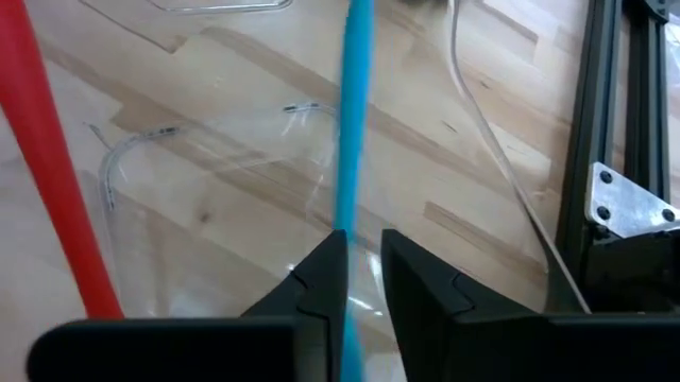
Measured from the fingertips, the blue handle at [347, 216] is 0.09 metres away.
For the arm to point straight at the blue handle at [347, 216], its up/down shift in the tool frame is 0.03 metres down.
